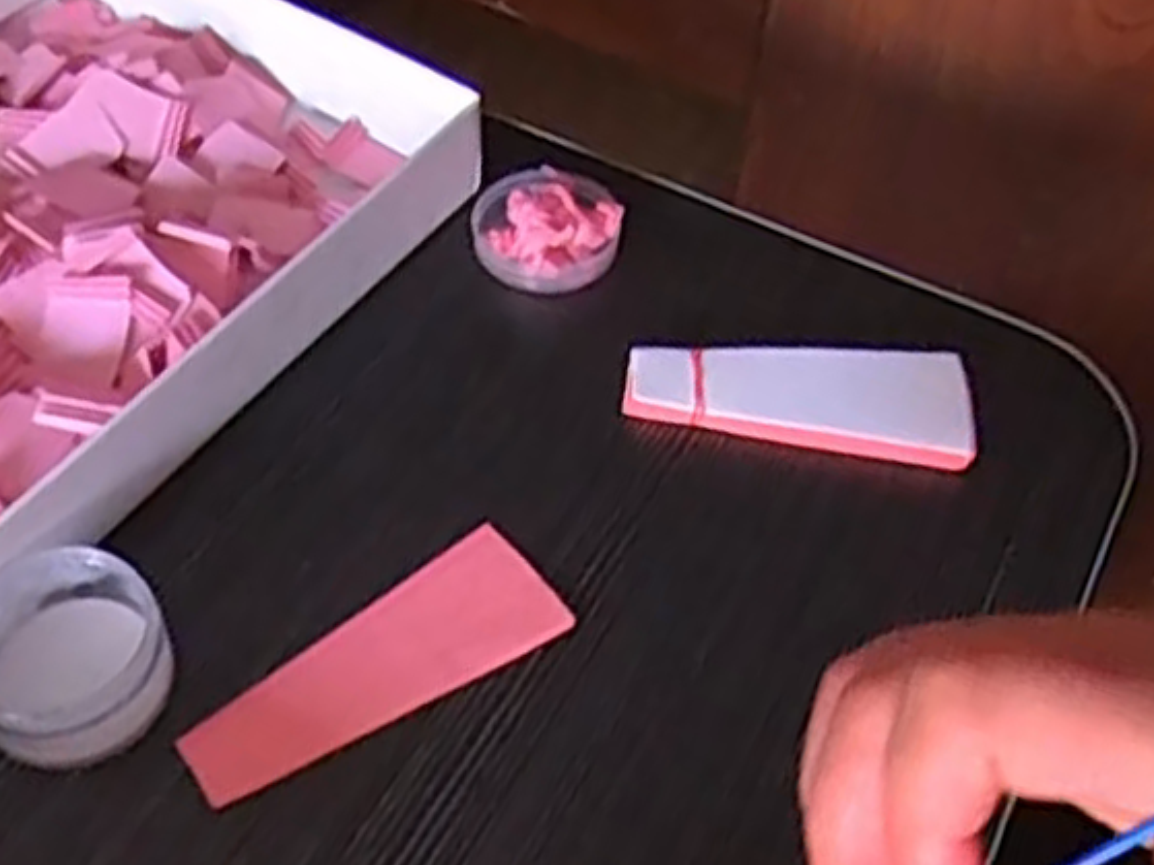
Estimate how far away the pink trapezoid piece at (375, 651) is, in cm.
36.4
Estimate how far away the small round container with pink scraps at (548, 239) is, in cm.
46.8
